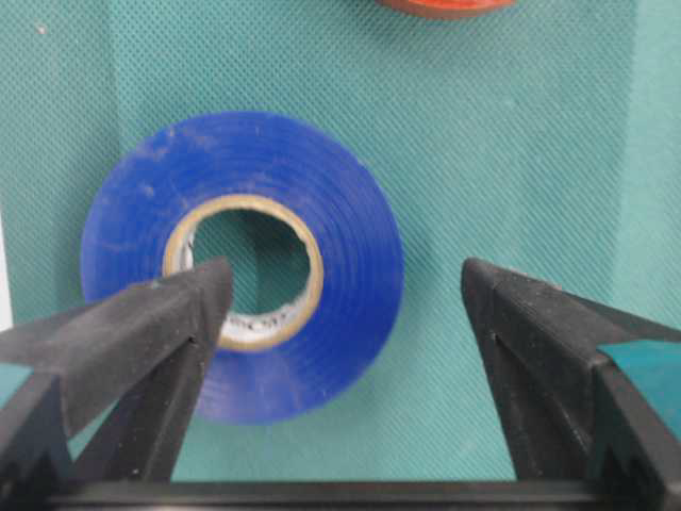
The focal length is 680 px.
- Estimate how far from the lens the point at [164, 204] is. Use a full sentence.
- In this image, the depth of the point at [164, 204] is roughly 15.2 centimeters.
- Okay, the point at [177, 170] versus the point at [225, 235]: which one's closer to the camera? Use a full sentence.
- Between the point at [225, 235] and the point at [177, 170], the nearer to the camera turns out to be the point at [177, 170].
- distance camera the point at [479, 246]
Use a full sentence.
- The distance from the camera to the point at [479, 246] is 17.7 centimeters.
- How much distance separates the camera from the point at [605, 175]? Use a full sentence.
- From where the picture was taken, the point at [605, 175] is about 17.4 centimeters away.
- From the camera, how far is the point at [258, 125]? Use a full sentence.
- The camera's distance to the point at [258, 125] comes out to 14.9 centimeters.
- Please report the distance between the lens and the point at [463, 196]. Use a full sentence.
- The point at [463, 196] has a depth from the camera of 17.4 centimeters.
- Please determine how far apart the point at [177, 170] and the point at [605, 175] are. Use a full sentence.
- In the real scene, the point at [177, 170] and the point at [605, 175] are separated by 10.8 centimeters, point to point.
